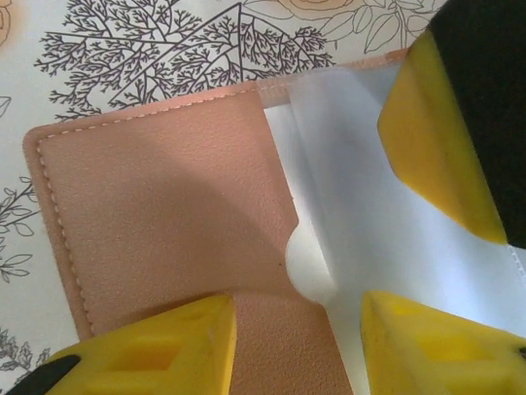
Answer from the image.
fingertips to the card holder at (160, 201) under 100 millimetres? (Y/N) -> Y
